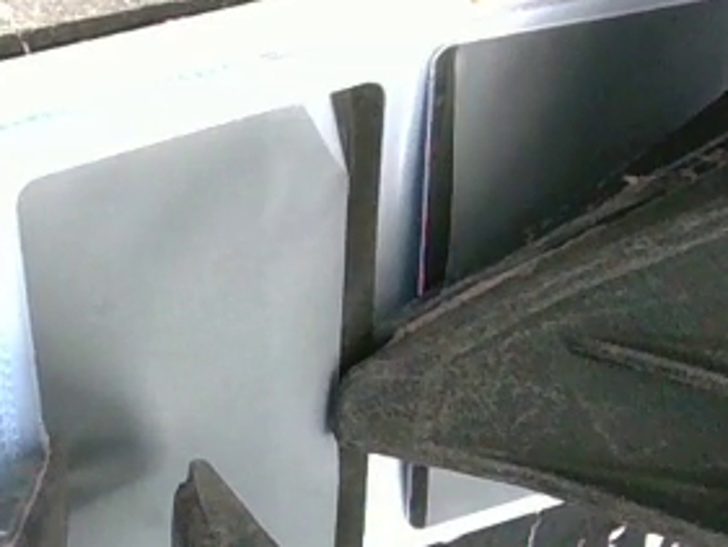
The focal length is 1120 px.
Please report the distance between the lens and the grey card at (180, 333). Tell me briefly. It's about 153mm away.
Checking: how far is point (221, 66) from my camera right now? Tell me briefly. Maybe 146mm.
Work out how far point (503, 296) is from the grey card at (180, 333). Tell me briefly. I get 44mm.
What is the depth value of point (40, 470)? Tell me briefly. 131mm, roughly.
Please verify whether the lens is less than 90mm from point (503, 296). no
